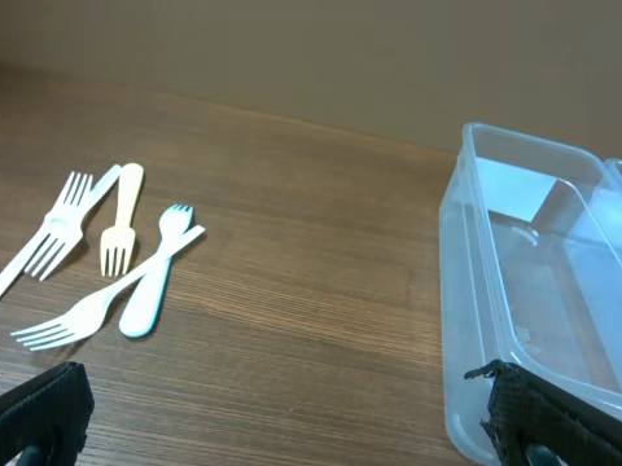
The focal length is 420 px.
- In relation to the fork at <74, 325>, is the container at <569, 302> right or left in the image?
- right
- Moving forward 10 centimetres, would the gripper's fingertips stop short of the fork at <74, 325>? Reply YES or NO.
- YES
- Hey, if I nudge the gripper 34 centimetres forward, are the fingertips going to end up short of the container at <569, 302>? Reply YES or NO.
- NO
